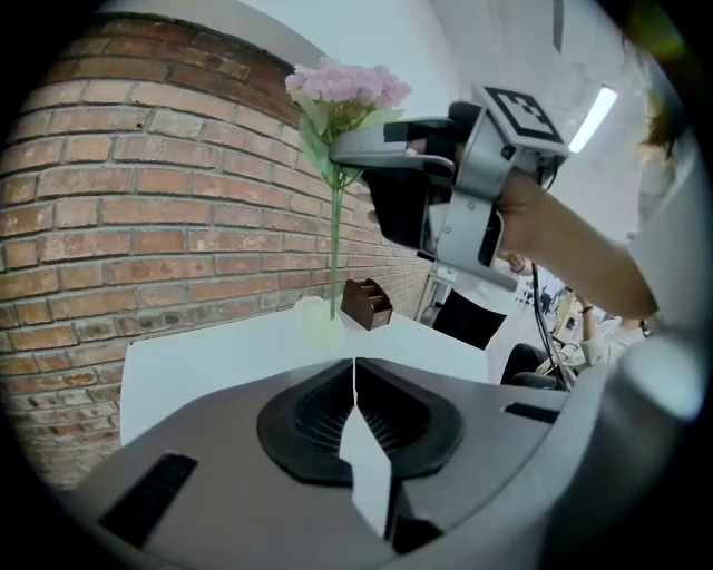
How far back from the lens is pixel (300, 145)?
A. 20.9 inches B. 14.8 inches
B. 14.8 inches
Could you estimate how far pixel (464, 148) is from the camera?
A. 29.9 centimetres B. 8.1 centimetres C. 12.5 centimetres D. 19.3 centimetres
B. 8.1 centimetres
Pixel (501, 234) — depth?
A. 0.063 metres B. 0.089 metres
B. 0.089 metres
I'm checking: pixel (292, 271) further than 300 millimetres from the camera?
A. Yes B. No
A. Yes
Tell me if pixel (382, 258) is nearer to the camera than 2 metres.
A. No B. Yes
B. Yes
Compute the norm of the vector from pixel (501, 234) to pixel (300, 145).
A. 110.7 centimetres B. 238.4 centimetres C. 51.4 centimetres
C. 51.4 centimetres
